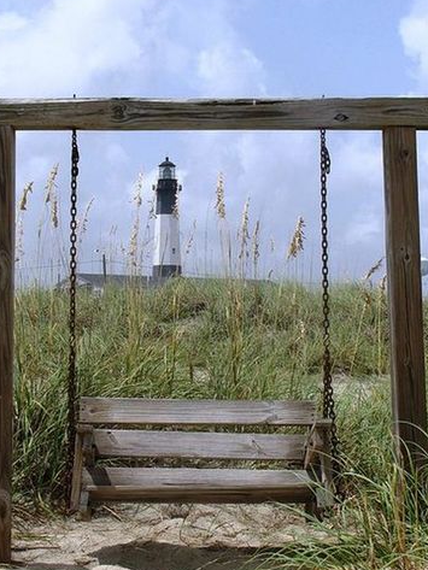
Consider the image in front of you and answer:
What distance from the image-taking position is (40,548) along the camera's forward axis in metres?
4.59

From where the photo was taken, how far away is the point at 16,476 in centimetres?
503

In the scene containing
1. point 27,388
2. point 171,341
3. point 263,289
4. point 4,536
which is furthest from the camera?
point 263,289

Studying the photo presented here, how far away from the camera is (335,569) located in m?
3.38

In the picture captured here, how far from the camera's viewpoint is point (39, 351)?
18.8 feet

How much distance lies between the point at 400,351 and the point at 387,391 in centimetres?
179

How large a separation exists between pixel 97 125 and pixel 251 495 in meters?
2.01

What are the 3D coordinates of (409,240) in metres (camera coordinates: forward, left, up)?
(4.36, -0.98, 0.22)

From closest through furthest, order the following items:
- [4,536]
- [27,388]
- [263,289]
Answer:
[4,536] → [27,388] → [263,289]

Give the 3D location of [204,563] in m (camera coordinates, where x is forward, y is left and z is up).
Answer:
(4.46, 0.05, -1.42)

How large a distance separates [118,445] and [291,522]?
119 centimetres

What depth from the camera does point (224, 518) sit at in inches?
205

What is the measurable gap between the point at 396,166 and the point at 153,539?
240cm

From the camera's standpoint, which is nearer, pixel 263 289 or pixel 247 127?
pixel 247 127

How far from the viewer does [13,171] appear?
434 cm

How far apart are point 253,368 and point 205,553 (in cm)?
189

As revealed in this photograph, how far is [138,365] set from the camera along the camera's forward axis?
19.7 feet

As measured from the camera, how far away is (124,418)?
462 cm

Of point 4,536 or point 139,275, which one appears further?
point 139,275

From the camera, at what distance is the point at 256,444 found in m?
4.64

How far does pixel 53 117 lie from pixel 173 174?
20514mm

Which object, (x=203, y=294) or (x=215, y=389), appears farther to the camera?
(x=203, y=294)

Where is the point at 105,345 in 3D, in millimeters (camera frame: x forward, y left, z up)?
(6322, 789, -438)
